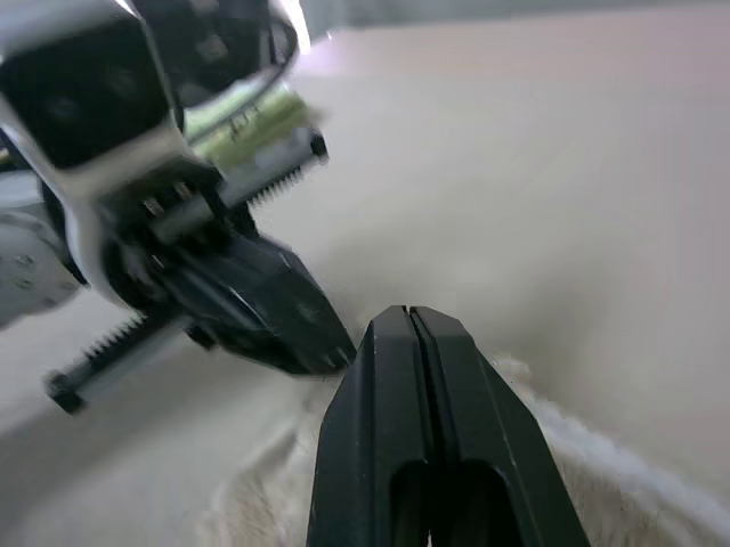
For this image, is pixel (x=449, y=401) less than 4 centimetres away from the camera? No
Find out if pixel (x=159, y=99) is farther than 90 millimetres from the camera Yes
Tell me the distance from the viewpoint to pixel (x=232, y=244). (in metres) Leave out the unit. 0.149
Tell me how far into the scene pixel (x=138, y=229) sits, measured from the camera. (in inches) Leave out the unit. 5.8
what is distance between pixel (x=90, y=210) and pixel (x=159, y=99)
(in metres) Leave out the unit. 0.042
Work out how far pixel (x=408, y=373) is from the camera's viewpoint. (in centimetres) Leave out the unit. 7.0
